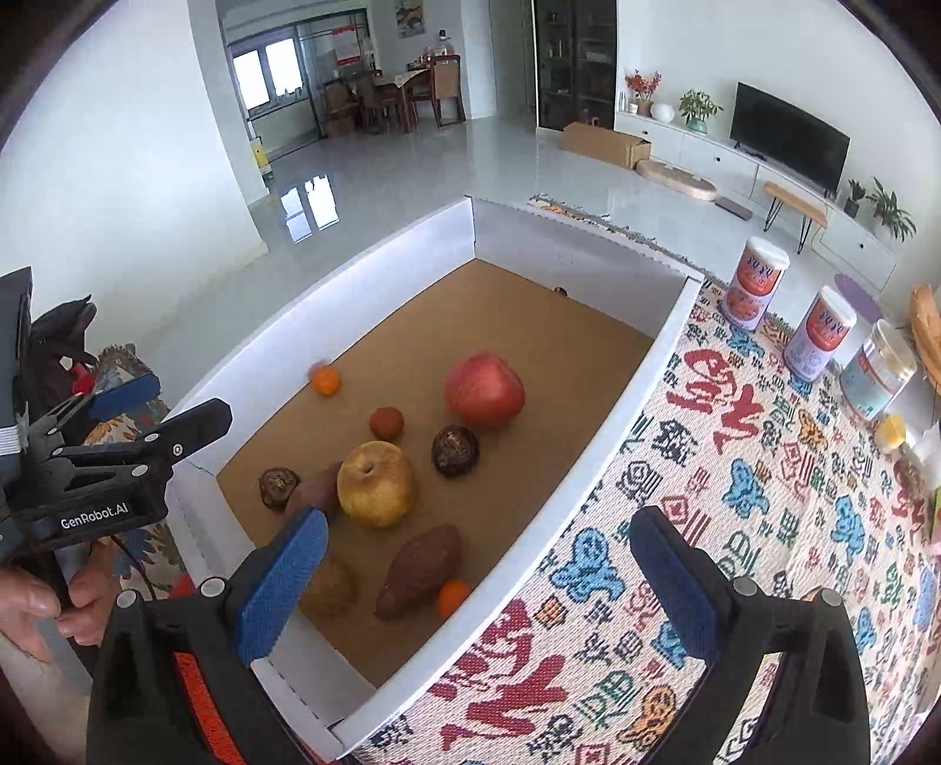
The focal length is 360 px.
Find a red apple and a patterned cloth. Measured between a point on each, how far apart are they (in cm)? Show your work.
Red apple: pixel (483, 388), depth: about 29.3 cm
Patterned cloth: pixel (763, 501), depth: about 26.2 cm
Gap across the image: about 29.5 cm
Depth gap = 29.3 - 26.2 = 3.1 cm
Straight-line distance = sqrt(gap across the image^2 + depth gap^2) = sqrt(29.5^2 + 3.1^2) = 29.7 cm
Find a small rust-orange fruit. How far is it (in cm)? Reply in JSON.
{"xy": [386, 424], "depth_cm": 30.9}
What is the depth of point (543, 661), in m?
0.217
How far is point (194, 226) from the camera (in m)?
1.213
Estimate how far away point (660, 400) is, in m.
0.340
